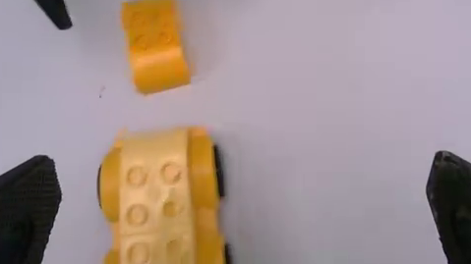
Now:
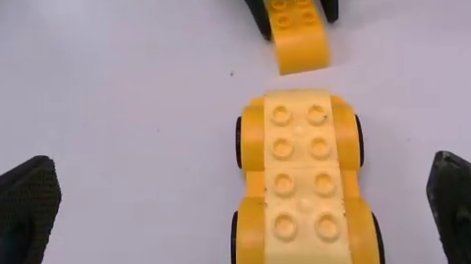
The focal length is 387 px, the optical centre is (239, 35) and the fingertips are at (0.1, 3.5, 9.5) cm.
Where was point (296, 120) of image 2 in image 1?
[150, 178]
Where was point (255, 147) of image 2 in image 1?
[114, 199]
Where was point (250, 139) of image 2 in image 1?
[109, 190]
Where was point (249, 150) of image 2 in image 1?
[109, 202]
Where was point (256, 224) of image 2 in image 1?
out of view
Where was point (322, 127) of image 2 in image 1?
[175, 183]
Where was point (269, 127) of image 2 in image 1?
[125, 188]
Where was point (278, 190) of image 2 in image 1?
[132, 260]
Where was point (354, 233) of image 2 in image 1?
out of view
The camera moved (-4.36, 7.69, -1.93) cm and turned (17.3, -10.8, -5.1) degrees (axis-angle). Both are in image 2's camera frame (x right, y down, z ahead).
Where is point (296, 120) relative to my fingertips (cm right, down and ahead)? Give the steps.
Same point in image 1: (150, 178)
Lens distortion: small
Corrected for the turn = (150, 178) rotated by (-17.3, 10.8, 5.1) degrees = (196, 318)
Disparity in y = 318 - 120 = 198 px
Pixels from centre = 318 - 35 = 283 px
Depth = (focal length * move down - pixels from centre * move ahead) / disparity = (387 * 7.69 - 283 * (-1.93)) / 198 = (2976.03 - (-546.19)) / 198 = 3522.22 / 198 = 17.8 cm
Right of the camera = (x - centre x) * depth / focal length = (296 - 239) * 17.8 / 387 = 2.6 cm
Down from the camera = (y - centre y) * depth / focal length = (120 - 35) * 17.8 / 387 = 3.9 cm
From the fingertips = (right, down, depth) - fingertips = (2.6, 3.9, 17.8) - (0.1, 3.5, 9.5) = (2.5, 0.4, 8.3) cm
Would the fingertips close on that exact spot? no
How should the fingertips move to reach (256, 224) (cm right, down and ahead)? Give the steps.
Same point in image 1: out of view, so can't triangulate
Depth: about 15.1 cm
Right of the camera = (x - centre x) * depth / focal length = (256 - 239) * 15.1 / 387 = 0.7 cm
Down from the camera = (y - centre y) * depth / focal length = (224 - 35) * 15.1 / 387 = 7.4 cm
From the fingertips = (right, down, depth) - fingertips = (0.7, 7.4, 15.1) - (0.1, 3.5, 9.5) = (0.6, 3.9, 5.6) cm
Would the fingertips close on that exact spot? no
